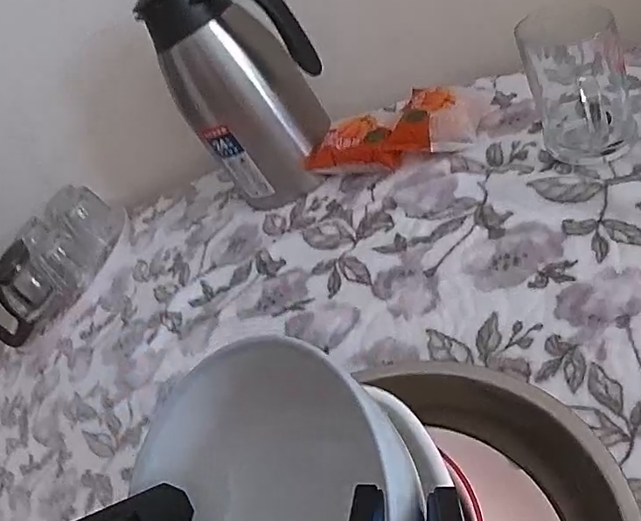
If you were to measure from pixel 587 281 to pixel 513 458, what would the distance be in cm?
16.0

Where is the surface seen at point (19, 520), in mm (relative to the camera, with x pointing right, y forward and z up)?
(-343, 473, -261)

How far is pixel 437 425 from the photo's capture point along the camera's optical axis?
0.820 ft

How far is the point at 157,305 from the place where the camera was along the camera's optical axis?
583 mm

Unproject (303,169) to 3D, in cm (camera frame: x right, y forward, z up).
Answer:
(-1.9, 55.8, 9.6)

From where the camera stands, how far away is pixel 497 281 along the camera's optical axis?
1.192 ft

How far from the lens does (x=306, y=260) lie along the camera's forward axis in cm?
49.2

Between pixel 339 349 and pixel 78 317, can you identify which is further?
pixel 78 317

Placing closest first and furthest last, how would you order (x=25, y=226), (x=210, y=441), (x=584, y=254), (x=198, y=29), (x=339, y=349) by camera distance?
1. (x=210, y=441)
2. (x=584, y=254)
3. (x=339, y=349)
4. (x=198, y=29)
5. (x=25, y=226)

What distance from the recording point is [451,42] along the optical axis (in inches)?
22.55

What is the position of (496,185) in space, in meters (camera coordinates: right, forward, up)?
(0.142, 0.425, 0.065)

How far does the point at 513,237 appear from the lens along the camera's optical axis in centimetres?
38.4

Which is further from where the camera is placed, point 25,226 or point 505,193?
point 25,226

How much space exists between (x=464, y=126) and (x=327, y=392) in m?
0.390

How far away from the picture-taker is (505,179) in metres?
0.423

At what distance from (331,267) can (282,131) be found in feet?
0.536

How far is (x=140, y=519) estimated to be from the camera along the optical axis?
146 mm

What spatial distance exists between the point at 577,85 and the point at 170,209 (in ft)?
1.842

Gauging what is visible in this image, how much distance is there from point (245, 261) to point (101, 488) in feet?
0.843

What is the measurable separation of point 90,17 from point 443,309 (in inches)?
23.53

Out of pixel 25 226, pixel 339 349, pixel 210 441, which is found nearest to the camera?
pixel 210 441

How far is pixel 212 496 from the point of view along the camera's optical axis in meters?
0.161

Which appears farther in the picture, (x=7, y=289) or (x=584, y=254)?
(x=7, y=289)
